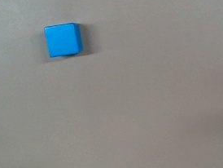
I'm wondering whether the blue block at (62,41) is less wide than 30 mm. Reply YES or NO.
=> NO
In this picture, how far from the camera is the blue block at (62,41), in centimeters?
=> 50.6 cm
